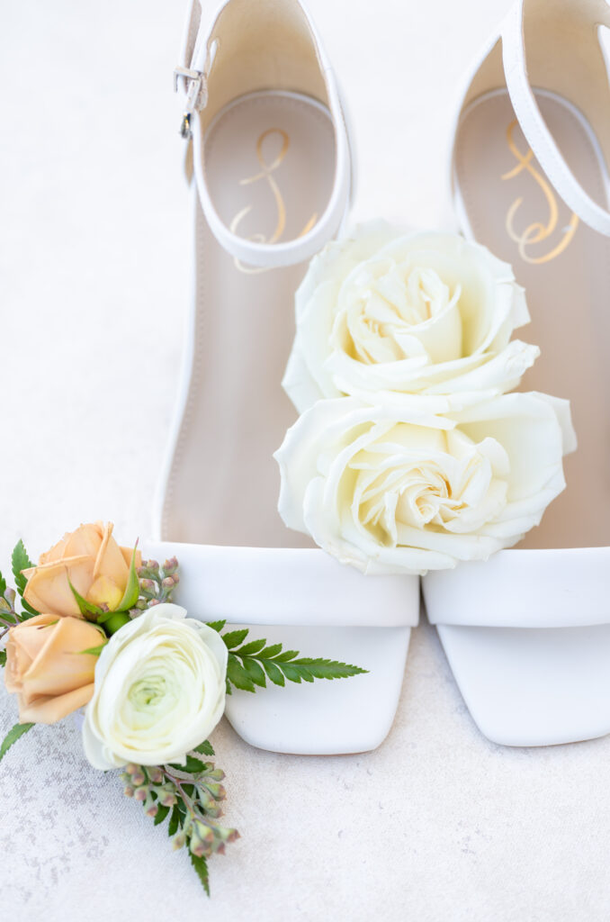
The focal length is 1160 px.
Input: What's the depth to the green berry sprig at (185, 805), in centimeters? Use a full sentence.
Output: The distance between the lens and the green berry sprig at (185, 805) is 32.9 cm.
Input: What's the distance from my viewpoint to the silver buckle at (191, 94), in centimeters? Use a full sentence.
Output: From the lens, the silver buckle at (191, 94) is about 38.7 cm away.
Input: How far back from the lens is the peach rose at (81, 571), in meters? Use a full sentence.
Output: Along the camera's viewing axis, the peach rose at (81, 571) is 0.337 m out.
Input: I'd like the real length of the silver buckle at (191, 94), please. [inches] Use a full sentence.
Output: The actual length of the silver buckle at (191, 94) is close to 0.9 in.
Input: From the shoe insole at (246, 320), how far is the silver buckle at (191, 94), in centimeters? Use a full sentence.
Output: The vector from the shoe insole at (246, 320) to the silver buckle at (191, 94) has a length of 8.2 cm.
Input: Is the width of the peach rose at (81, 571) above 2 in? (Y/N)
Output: N
